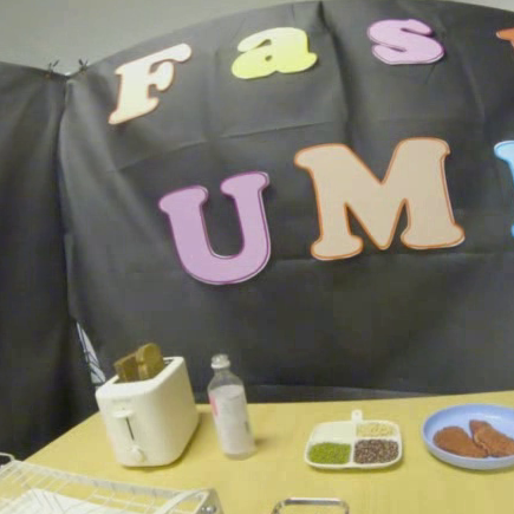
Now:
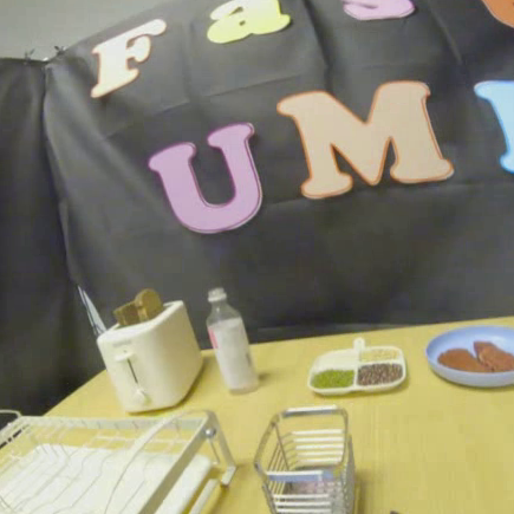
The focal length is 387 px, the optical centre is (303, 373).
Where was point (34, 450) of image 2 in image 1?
[26, 494]
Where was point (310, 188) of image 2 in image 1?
[319, 249]
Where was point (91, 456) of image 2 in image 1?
[86, 512]
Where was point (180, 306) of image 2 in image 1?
[180, 363]
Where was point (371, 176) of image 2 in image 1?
[382, 240]
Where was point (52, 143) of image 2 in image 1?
[64, 168]
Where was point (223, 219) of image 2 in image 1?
[229, 272]
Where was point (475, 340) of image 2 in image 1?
[471, 419]
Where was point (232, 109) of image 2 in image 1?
[249, 154]
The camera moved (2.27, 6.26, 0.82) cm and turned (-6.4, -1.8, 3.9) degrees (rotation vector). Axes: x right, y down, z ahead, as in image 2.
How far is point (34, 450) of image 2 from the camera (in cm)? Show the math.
In image 1: (26, 494)
Lens distortion: too large to triangulate
Depth by eye ≈ 55.9 cm
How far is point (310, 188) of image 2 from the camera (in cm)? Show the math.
In image 1: (319, 249)
Lens distortion: too large to triangulate
Depth by eye ≈ 81.2 cm
